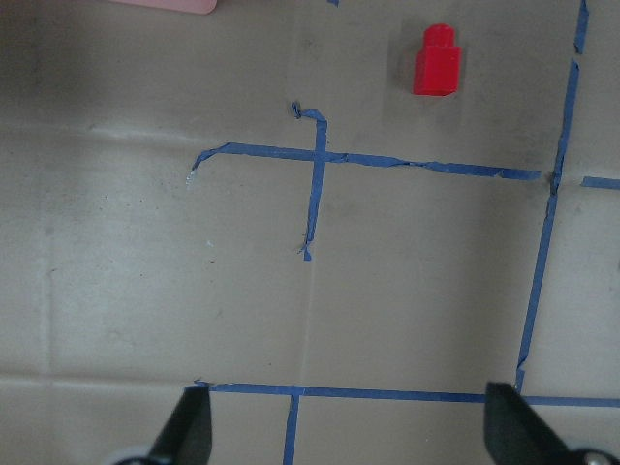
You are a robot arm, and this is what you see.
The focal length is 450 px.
1. After going 60 centimeters forward, am I still short of the red brick at (438, 60)?
no
2. Operator question: is the red brick at (438, 60) to the gripper's left in this view?
no
3. Which way, up or down in the wrist camera picture, should the jaws move so they point straight at the red brick at (438, 60)?
up
